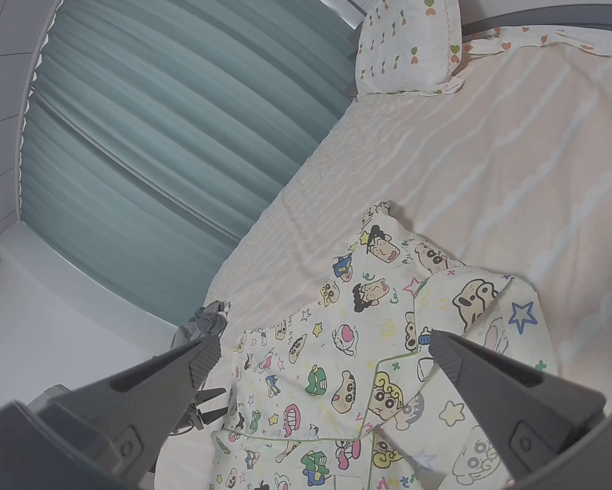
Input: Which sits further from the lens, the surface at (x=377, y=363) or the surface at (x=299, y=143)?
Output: It would be the surface at (x=299, y=143).
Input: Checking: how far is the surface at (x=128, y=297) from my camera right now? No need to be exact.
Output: About 218 centimeters.
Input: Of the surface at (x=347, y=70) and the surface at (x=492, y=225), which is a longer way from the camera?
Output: The surface at (x=347, y=70), I'd say.
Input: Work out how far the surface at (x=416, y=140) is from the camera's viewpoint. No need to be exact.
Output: Roughly 39 centimeters from the viewpoint.
